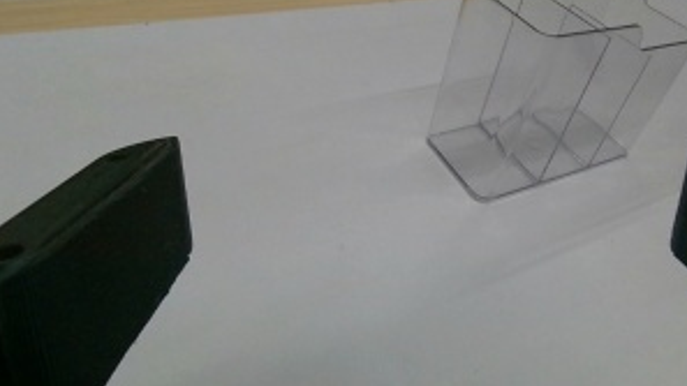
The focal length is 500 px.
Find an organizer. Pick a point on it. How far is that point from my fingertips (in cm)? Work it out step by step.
Where the fingertips would meet: at (440, 183), depth ≈ 11.4 cm
Organizer: at (570, 54), depth ≈ 21.9 cm
Forward = object depth - fingertip depth = 21.9 - 11.4 = 10.5 cm
Right of the fingertips ≈ 6.6 cm
Down from the fingertips ≈ -5.0 cm
Distance = sqrt(forward^2 + right^2 + down^2) = sqrt(10.5^2 + 6.6^2 + (-5.0)^2) = 13.4 cm
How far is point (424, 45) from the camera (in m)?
0.393
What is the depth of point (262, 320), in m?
0.201
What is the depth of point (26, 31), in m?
0.354
